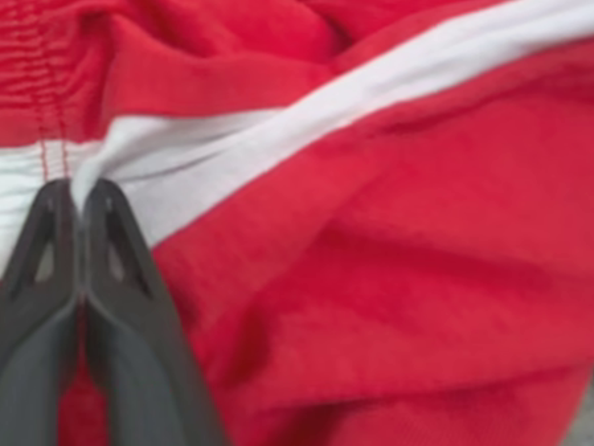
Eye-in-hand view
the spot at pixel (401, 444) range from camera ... 4.3 inches
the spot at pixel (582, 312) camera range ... 4.8 inches
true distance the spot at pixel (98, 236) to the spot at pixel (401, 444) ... 2.2 inches
